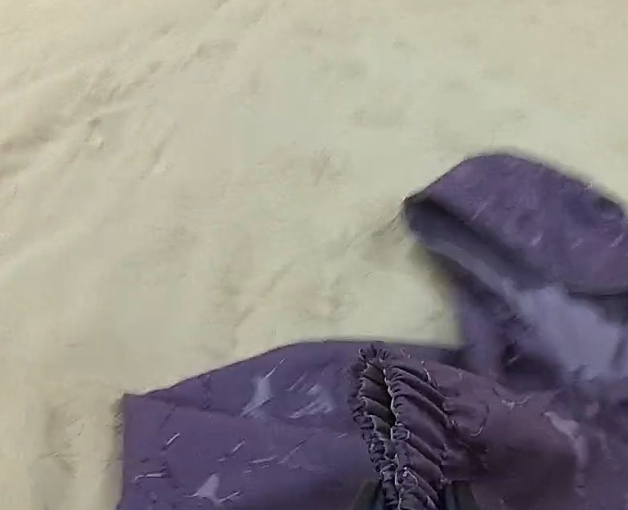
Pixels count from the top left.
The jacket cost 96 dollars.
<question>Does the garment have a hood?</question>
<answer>Yes, it appears to have a hood.</answer>
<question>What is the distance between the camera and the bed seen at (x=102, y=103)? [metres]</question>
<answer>0.442 meters</answer>
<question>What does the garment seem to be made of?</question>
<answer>Thin woven fabric</answer>
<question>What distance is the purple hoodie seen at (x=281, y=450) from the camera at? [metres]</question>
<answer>0.242 meters</answer>
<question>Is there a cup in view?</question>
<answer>No, there is no cup in view.</answer>
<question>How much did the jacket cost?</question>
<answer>96 dollars</answer>
